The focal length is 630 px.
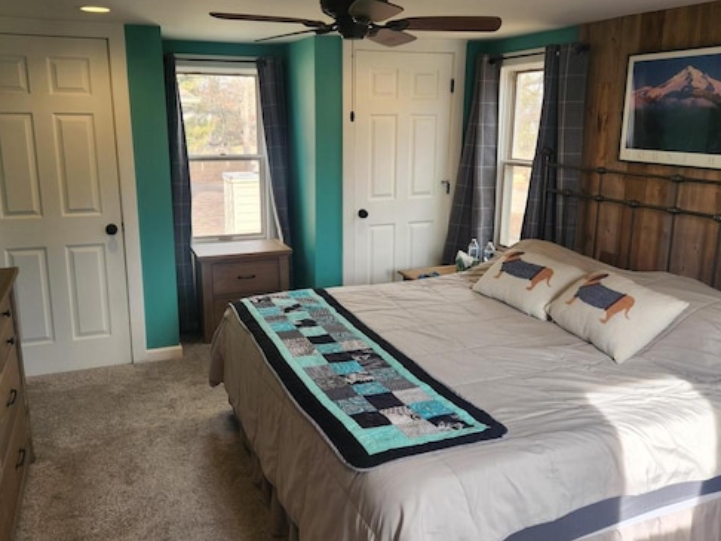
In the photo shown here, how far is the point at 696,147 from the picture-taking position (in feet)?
9.84

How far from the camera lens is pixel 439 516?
5.66 ft

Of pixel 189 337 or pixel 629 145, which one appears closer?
pixel 629 145

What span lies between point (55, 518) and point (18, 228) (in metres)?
1.95

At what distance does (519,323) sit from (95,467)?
2.15 m

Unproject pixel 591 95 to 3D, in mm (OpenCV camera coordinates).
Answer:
(1308, -994, 3614)

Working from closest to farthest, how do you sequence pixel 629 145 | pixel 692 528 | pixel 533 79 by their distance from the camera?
pixel 692 528, pixel 629 145, pixel 533 79

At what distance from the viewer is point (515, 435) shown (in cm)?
199

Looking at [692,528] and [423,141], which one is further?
[423,141]

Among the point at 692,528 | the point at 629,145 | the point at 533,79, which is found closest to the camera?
the point at 692,528

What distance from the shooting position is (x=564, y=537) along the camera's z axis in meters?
1.96

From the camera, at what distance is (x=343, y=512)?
186 centimetres

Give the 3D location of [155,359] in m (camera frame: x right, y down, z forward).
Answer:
(-1.41, 0.61, 4.31)

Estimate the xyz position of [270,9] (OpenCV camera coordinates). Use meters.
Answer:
(-0.45, -1.30, 3.13)

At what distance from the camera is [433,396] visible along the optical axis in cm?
225

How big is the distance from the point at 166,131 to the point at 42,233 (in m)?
1.01

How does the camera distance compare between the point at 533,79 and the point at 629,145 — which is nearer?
the point at 629,145

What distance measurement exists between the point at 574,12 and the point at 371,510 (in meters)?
2.70

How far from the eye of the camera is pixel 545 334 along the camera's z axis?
2900mm

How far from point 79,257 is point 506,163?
2.98 m

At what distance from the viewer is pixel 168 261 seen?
13.9 ft

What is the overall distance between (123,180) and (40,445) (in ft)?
5.50

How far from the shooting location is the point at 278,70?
4729 millimetres
